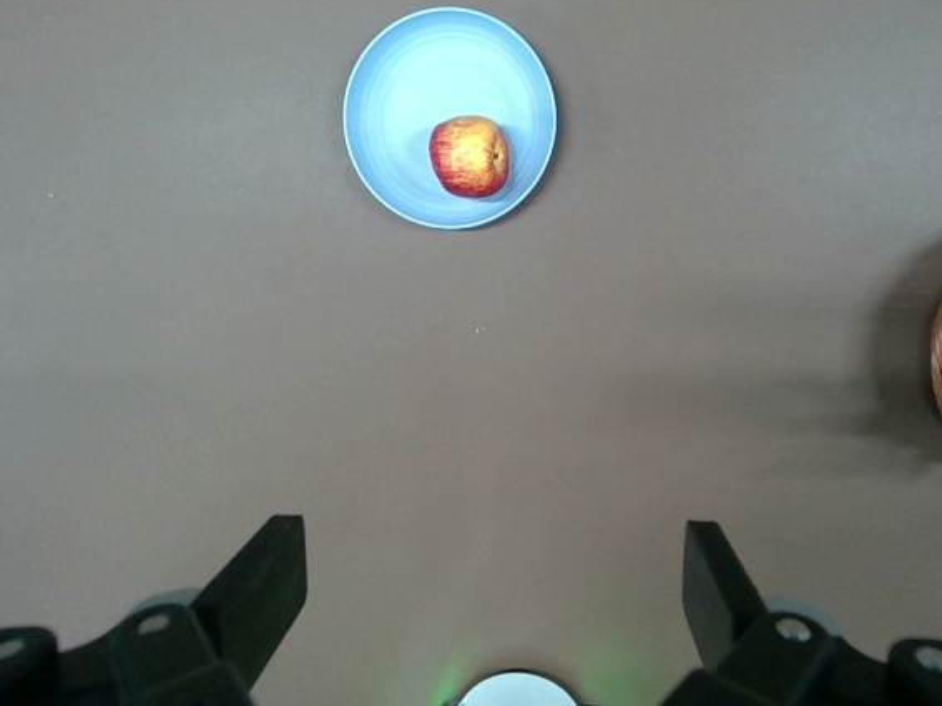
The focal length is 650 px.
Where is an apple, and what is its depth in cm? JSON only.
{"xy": [467, 145], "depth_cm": 55.3}
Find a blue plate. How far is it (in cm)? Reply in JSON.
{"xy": [441, 65], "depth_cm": 60.5}
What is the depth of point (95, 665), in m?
0.100
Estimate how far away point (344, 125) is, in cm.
60.2
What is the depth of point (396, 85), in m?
0.610
